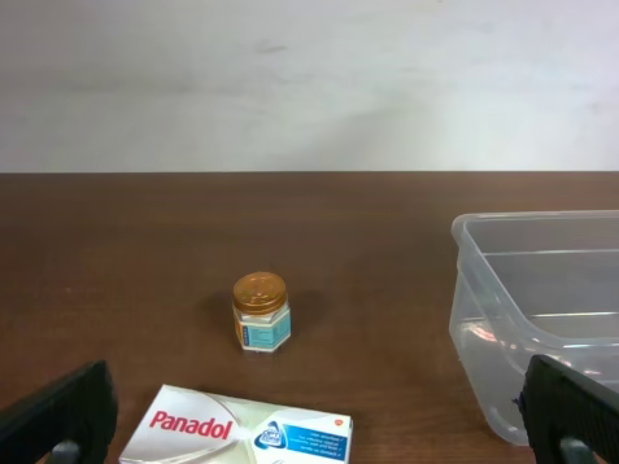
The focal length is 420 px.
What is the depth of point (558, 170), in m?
0.64
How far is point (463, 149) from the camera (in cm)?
62.2
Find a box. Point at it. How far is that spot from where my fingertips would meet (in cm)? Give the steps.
Where the fingertips would meet: pixel (318, 380), depth ≈ 9.5 cm
Box: pixel (201, 427), depth ≈ 23.8 cm
Ahead = object depth - fingertip depth = 23.8 - 9.5 = 14.3 cm
Right of the fingertips ≈ -6.8 cm
Down from the fingertips ≈ 7.7 cm
Distance = √(ahead² + right² + down²) = √(14.3² + (-6.8)² + 7.7²) = 17.6 cm
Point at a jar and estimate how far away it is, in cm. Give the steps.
Position in the image: (260, 289)
Opposite edges: (262, 272), (262, 351)
Size in the image = 351 - 272 = 79 px
True size ≈ 6.0 cm
Distance = focal length × true size / size in the image = 420 × 6.0 / 79 = 31.9 cm
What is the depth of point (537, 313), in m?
0.36
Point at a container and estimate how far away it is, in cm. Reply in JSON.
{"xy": [594, 288], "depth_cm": 35.1}
